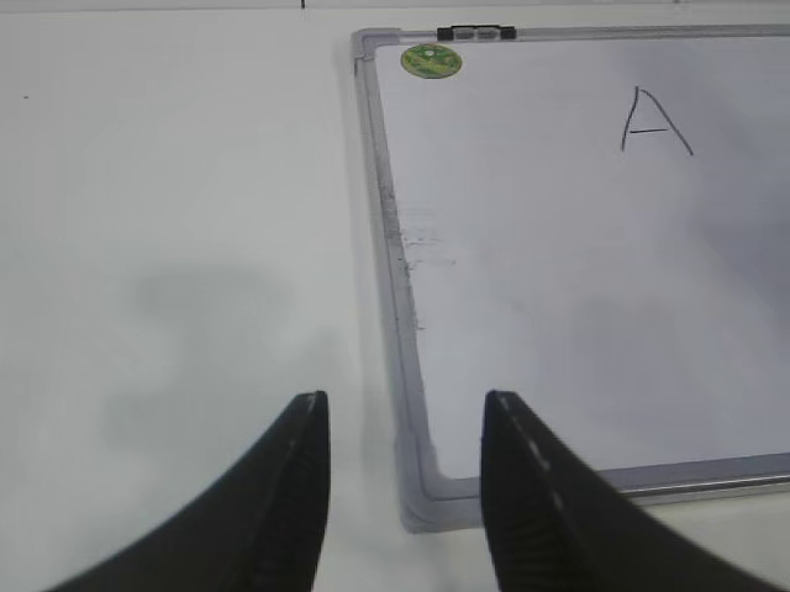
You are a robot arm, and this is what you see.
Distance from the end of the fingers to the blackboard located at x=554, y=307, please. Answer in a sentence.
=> From the end effector fingertips to the blackboard located at x=554, y=307 it is 0.276 m.
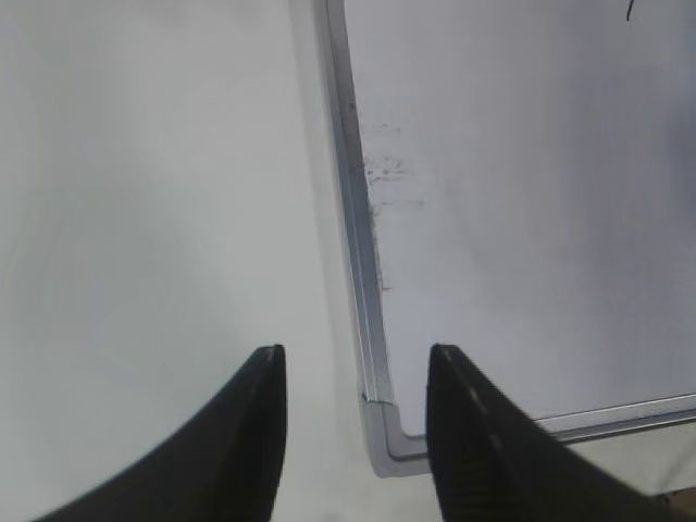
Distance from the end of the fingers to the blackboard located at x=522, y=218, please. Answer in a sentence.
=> From the end effector fingertips to the blackboard located at x=522, y=218 it is 0.248 m.
